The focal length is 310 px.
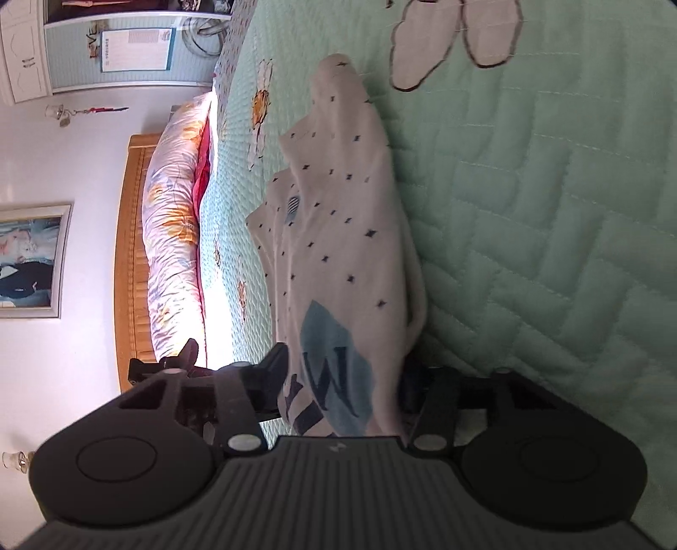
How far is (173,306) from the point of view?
1117mm

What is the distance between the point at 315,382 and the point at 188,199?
136.2cm

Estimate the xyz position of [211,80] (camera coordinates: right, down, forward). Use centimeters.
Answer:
(-110.8, -168.1, 218.1)

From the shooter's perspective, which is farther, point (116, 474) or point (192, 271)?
point (192, 271)

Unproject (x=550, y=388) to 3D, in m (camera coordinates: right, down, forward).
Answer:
(0.070, 0.038, 0.083)

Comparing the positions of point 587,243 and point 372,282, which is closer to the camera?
point 587,243

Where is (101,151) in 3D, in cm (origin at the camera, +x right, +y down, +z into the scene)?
(-169.2, -88.0, 163.6)

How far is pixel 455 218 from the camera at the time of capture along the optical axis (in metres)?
0.122

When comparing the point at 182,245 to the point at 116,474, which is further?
the point at 182,245

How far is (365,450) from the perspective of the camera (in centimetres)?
5.8

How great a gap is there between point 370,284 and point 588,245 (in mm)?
90

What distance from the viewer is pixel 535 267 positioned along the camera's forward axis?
91mm

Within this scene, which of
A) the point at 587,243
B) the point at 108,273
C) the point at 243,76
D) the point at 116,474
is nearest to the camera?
the point at 116,474

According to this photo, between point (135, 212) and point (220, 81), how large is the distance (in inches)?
35.42

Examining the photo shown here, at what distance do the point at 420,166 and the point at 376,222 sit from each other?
1.37 inches

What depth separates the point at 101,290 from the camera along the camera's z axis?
4.766 feet

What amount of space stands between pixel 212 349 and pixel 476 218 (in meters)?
1.103

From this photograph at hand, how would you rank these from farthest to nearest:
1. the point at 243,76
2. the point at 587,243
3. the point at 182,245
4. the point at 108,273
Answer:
the point at 108,273 > the point at 182,245 > the point at 243,76 > the point at 587,243

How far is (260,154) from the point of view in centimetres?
42.1

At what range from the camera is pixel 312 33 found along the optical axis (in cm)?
25.3

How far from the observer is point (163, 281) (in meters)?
1.141

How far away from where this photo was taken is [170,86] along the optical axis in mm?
2074

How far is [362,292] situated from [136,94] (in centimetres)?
286.8
